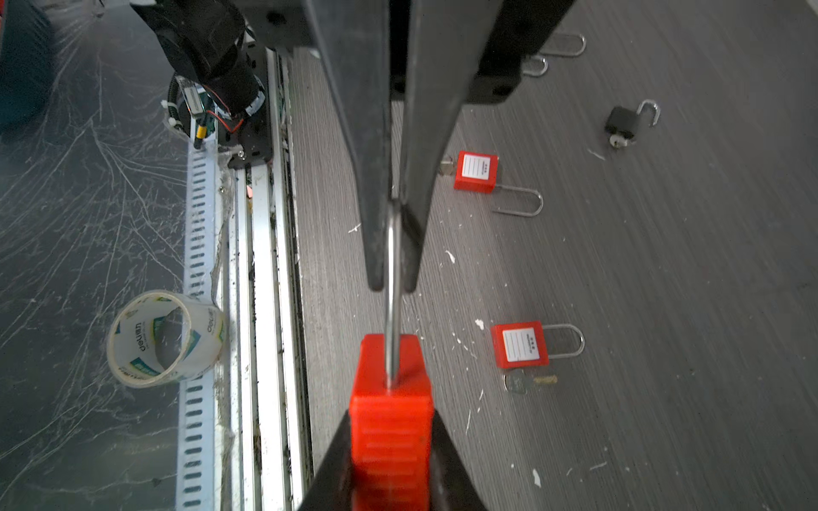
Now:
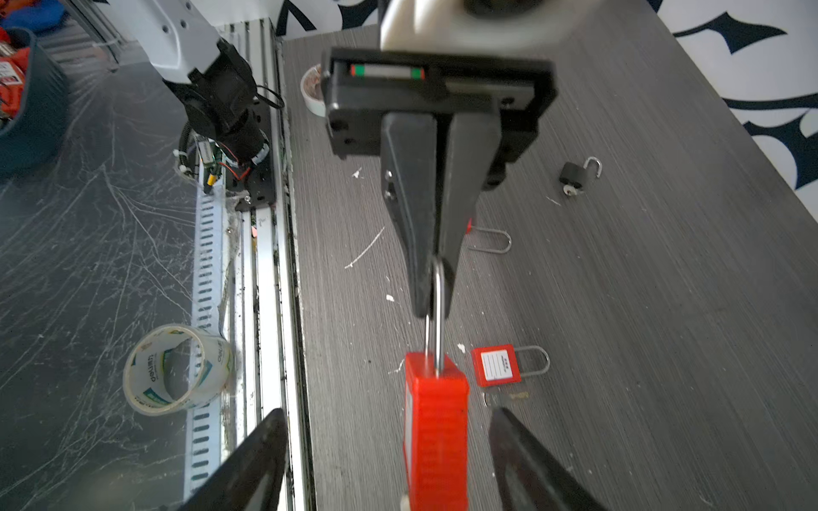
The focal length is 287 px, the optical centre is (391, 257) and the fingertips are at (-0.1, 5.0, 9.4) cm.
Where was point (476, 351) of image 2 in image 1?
[496, 329]
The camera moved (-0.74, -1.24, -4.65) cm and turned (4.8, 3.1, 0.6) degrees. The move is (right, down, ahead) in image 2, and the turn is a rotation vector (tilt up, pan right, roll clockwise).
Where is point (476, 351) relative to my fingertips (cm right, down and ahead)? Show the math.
Match in image 1: (496, 329)
Lens distortion: small
Corrected for the turn = (496, 329) rotated by (-4.8, -3.1, -0.6) degrees = (482, 353)
Parallax in x = 482 - 476 = 6 px, too small to triangulate
Depth ≈ 33.0 cm
Right of the camera ≈ 9.8 cm
Down from the camera ≈ 10.2 cm
From the fingertips = (right, down, depth) - fingertips = (9.8, 10.2, 33.0) - (-0.1, 5.0, 9.4) = (9.9, 5.2, 23.6) cm
If I closed now, would that point be between the fingertips? no
